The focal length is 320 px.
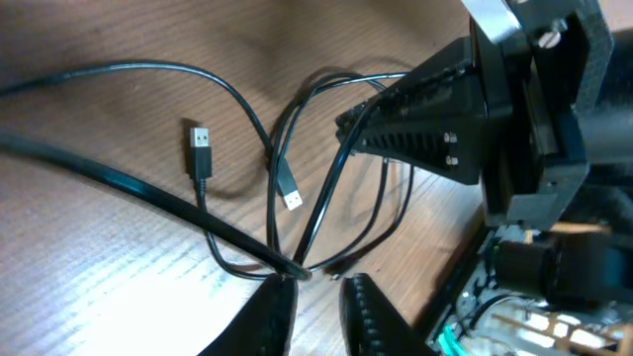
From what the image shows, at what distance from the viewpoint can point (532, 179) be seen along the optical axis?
0.125m

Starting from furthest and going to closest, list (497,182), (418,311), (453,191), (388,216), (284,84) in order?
(453,191)
(418,311)
(388,216)
(284,84)
(497,182)

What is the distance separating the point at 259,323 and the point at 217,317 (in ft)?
0.595

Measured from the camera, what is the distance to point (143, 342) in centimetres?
19.4

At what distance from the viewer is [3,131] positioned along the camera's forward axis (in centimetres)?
15.8

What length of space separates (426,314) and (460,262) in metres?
0.084

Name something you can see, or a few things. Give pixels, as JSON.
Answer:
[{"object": "cable crossing", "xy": [295, 267]}]

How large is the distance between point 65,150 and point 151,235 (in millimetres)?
66

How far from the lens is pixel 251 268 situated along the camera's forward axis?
23.9cm

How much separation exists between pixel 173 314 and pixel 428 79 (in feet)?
0.669

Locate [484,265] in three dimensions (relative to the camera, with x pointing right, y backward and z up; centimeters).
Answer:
(20.5, -39.7, -10.8)

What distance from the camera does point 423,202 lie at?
37.5cm

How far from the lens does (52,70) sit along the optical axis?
170mm

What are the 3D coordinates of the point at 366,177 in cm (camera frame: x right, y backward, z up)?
(4.6, -31.6, 0.1)

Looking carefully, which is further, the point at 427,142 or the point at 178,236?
the point at 178,236

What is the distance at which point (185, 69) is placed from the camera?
0.212 meters

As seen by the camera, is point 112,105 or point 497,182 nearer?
point 497,182

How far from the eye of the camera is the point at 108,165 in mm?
184
